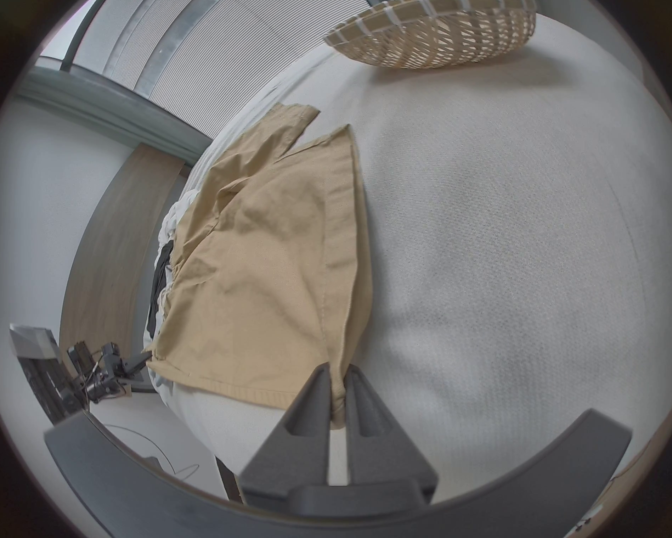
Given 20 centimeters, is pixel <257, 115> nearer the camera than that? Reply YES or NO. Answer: NO
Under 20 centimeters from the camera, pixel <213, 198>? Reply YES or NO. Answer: NO
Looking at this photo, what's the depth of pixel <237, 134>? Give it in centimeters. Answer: 44.6 centimeters
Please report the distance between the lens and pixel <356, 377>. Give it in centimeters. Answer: 7.6 centimeters
